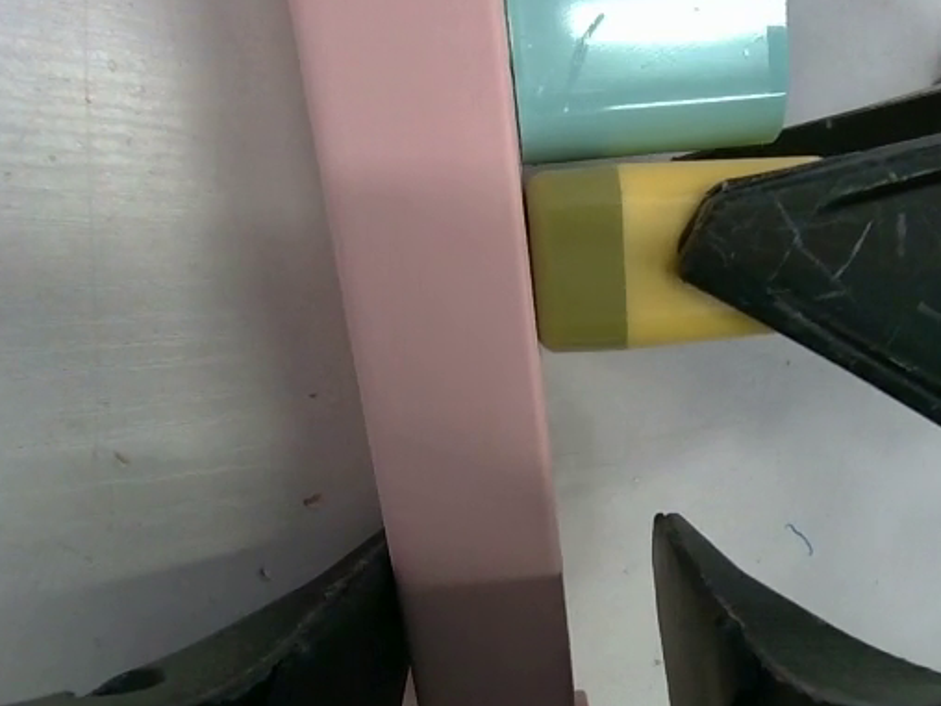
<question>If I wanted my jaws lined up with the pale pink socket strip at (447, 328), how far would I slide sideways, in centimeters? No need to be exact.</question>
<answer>I'd say 1 cm to the left.</answer>
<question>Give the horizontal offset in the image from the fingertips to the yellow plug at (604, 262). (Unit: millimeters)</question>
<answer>12 mm to the right, approximately.</answer>
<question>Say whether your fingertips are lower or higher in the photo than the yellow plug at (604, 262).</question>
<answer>The fingertips are lower in the photo.</answer>
